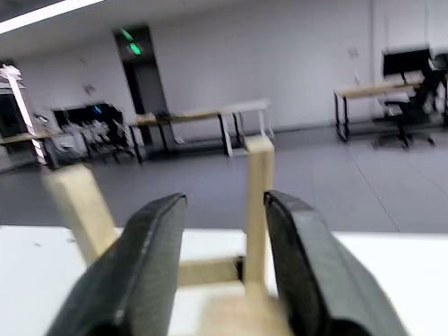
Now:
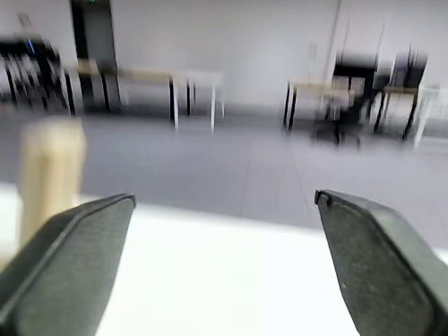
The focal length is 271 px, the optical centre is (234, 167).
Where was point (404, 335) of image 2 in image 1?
on the gripper
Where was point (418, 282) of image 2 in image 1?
on the gripper
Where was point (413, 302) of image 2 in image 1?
on the gripper
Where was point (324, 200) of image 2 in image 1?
on the gripper
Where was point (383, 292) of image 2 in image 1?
on the gripper
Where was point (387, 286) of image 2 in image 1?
on the gripper
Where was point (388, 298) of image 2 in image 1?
on the gripper
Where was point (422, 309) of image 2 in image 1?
on the gripper
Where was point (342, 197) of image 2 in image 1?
on the gripper
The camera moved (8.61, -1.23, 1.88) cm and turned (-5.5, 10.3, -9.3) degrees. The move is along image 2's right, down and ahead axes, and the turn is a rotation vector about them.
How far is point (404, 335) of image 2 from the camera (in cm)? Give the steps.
Match in image 1: it moves with the camera, so can't triangulate
Depth by eye ≈ 5.6 cm
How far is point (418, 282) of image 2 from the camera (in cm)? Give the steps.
Match in image 1: it moves with the camera, so can't triangulate
Depth by eye ≈ 5.3 cm
